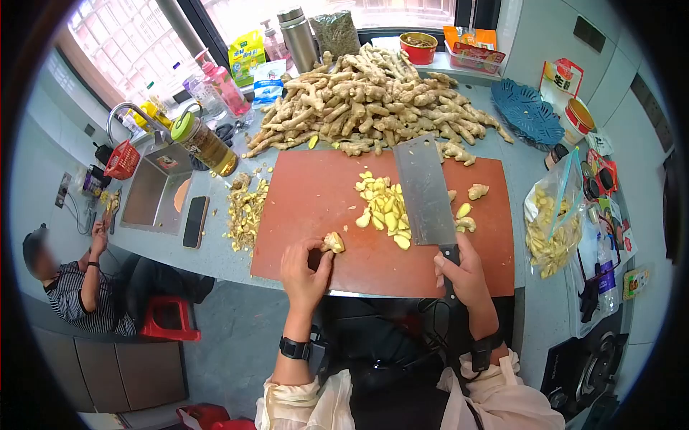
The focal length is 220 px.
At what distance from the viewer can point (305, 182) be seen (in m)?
0.468

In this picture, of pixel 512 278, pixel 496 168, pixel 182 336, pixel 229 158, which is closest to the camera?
pixel 512 278

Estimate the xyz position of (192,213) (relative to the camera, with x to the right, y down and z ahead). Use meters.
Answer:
(-0.428, 0.008, 0.507)

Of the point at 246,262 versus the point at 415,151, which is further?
the point at 246,262

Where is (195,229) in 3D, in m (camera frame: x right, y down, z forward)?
(-0.394, 0.052, 0.481)

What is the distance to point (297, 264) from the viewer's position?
347 millimetres

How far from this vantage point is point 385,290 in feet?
1.185

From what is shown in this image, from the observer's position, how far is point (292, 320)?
0.347 metres

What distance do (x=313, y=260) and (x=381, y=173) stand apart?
221mm

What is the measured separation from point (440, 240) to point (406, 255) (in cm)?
7.1

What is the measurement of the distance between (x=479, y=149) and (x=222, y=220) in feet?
2.131

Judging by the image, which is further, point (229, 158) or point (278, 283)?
point (229, 158)

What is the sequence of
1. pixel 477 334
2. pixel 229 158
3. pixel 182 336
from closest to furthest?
1. pixel 477 334
2. pixel 229 158
3. pixel 182 336

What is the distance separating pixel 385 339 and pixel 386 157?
16.86 inches

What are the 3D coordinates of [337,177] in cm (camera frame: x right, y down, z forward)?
(-1.6, -6.9, 45.9)

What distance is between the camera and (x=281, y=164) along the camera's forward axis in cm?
50.0

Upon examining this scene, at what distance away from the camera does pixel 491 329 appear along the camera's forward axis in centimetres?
26.6

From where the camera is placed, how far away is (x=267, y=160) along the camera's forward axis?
0.530 metres

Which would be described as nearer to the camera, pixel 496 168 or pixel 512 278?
pixel 512 278

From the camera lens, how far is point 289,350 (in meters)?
0.325

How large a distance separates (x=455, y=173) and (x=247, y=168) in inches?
20.04

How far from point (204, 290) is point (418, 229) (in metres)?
1.508

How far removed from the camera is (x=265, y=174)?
1.672 feet
